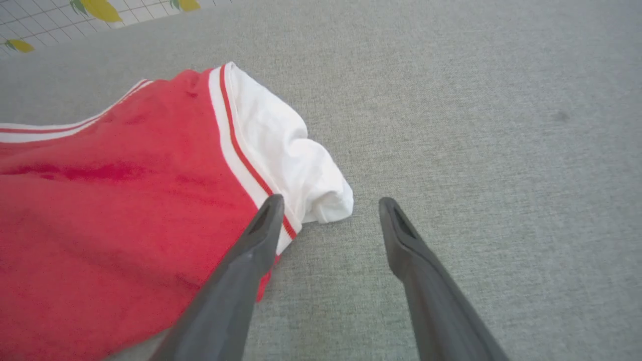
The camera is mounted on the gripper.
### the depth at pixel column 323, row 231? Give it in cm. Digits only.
13.6

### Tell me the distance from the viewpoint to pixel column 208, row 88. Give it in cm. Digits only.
17.3

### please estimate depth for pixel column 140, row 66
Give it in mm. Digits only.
229

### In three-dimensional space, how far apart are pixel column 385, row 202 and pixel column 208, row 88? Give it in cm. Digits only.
14.7

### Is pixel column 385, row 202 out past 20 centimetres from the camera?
No.

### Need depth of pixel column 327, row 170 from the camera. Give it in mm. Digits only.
128

